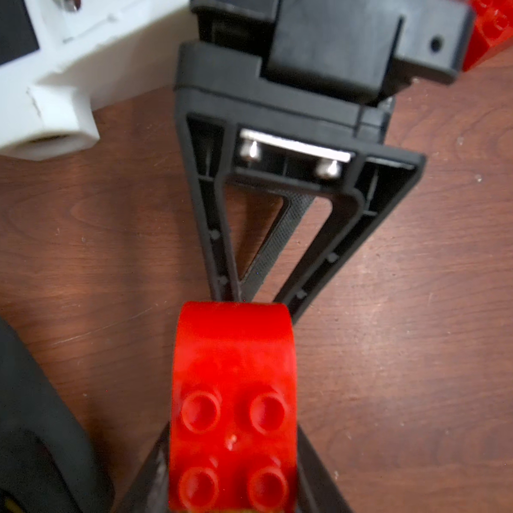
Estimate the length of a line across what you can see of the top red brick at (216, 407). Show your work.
Actual span ≈ 3.1 cm
Edges: (172, 407), (297, 408)
Span in the image = √((297 - 172)² + (408 - 407)²) = 125 px
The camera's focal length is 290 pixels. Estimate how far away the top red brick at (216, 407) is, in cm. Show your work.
Distance = focal length · actual span / span in the image = 290 · 3.1 / 125 = 7.2 cm
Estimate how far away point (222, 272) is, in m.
0.115
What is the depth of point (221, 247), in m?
0.109
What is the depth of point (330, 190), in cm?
9.4
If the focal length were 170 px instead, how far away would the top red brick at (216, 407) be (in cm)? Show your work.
Distance = focal length · actual span / span in the image = 170 · 3.1 / 125 = 4.2 cm
